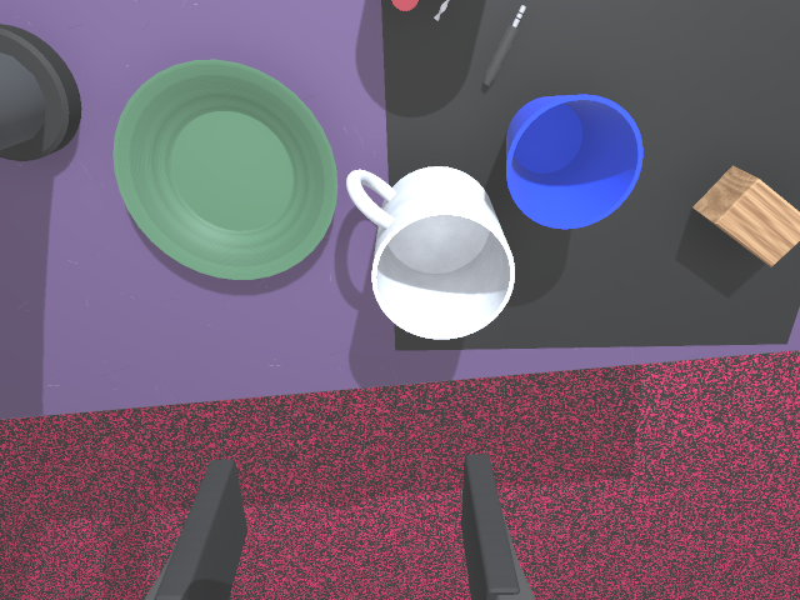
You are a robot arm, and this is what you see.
Seen from the wrist camera, the mug seen at column 436, row 253 is offset from the fingertips by 47 mm right.
The straight-line distance between the gripper tips and the cup seen at column 571, row 159 is 348 mm.
The plate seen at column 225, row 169 lies roughly 345 mm from the fingertips.
